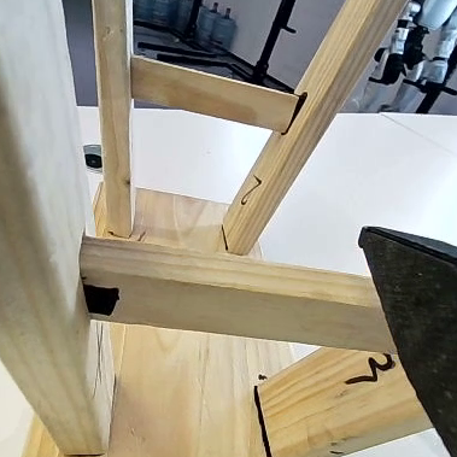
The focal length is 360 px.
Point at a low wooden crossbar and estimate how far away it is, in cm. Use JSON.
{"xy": [229, 292], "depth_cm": 8.5}
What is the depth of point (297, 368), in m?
0.186
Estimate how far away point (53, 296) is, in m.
0.071
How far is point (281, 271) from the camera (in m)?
0.092
